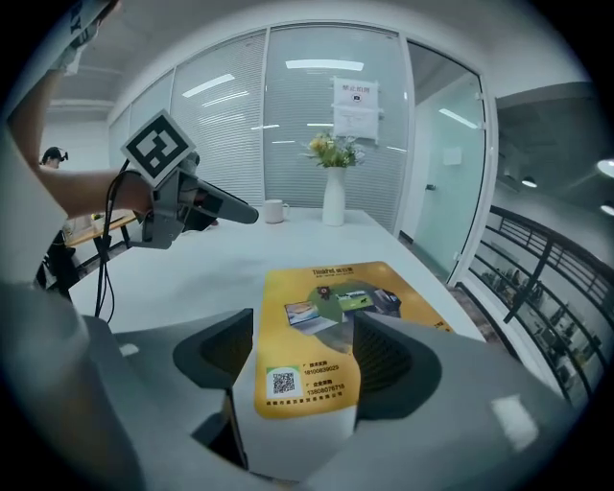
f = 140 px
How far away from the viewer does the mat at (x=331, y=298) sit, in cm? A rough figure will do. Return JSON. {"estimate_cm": 23}
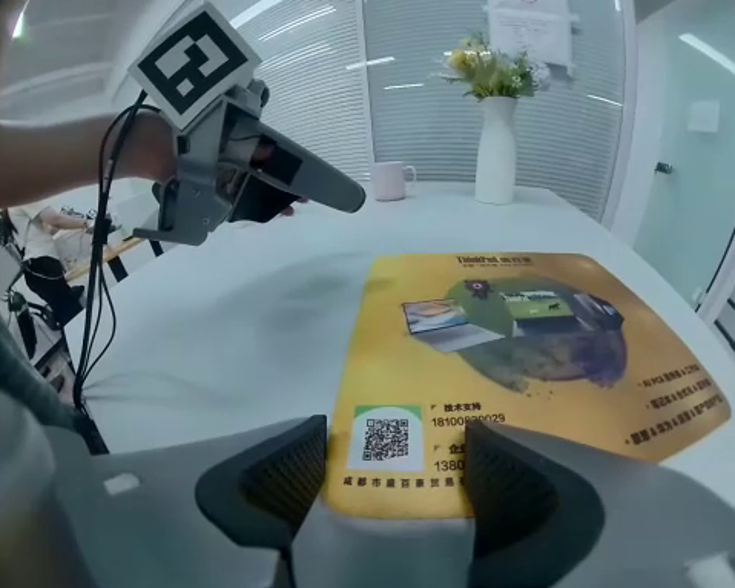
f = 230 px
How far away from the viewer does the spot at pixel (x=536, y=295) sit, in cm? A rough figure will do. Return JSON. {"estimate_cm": 18}
